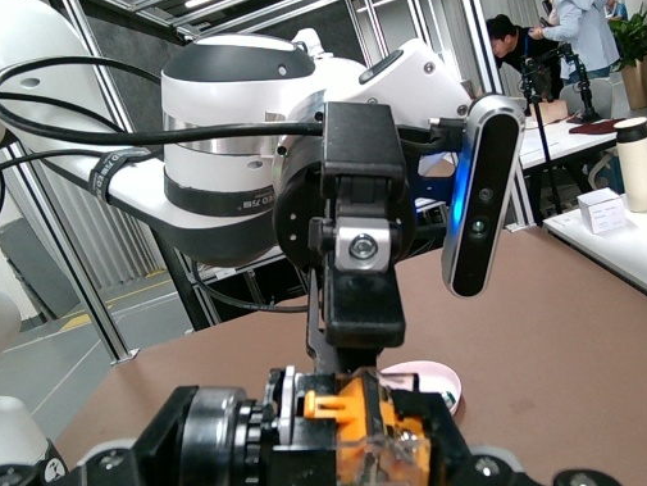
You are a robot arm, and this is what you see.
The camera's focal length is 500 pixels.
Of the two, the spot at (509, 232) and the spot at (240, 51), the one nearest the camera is the spot at (240, 51).
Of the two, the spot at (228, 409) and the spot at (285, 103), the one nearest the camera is the spot at (228, 409).
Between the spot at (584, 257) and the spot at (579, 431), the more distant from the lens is the spot at (584, 257).
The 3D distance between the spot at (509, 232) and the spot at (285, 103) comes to 43.3 inches.
